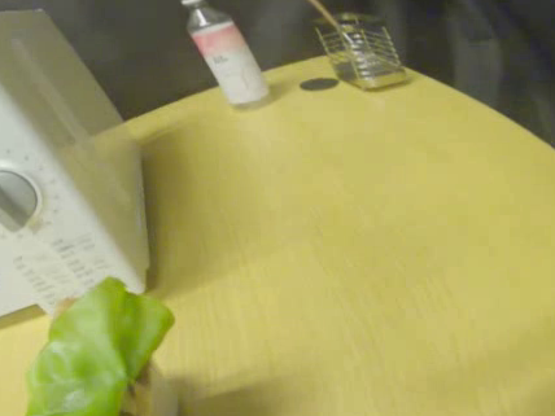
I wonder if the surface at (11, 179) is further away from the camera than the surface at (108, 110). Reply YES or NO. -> NO.
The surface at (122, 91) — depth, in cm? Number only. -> 61.3
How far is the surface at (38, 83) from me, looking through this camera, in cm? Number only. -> 23.9
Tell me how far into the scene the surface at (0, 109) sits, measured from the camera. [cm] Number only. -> 18.6
